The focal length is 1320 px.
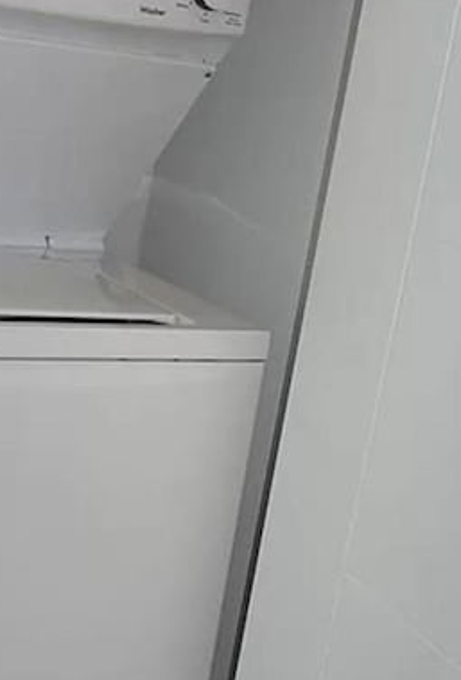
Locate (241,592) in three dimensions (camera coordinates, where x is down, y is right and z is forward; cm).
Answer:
(28, 1, 151)

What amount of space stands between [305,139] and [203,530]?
1.51 feet

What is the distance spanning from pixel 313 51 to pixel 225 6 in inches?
4.4

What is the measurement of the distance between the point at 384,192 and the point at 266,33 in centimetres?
19

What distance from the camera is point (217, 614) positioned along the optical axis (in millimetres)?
1534

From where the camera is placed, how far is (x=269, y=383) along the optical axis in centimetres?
146

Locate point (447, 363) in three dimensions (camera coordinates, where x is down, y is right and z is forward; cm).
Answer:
(2, 20, 124)

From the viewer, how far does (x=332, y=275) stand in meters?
1.33

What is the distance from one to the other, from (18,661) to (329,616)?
334 millimetres

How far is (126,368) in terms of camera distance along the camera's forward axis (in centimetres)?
138

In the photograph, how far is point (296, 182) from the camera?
131cm

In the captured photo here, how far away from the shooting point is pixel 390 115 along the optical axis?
1239 millimetres

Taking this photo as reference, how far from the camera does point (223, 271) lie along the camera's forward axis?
57.1 inches

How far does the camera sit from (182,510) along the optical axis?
4.80ft

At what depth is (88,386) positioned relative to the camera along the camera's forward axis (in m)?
1.36

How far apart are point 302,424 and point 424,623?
0.24 metres

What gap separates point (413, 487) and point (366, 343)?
0.47 feet

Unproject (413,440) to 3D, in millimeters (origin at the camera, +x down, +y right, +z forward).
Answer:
(94, 173, 1277)
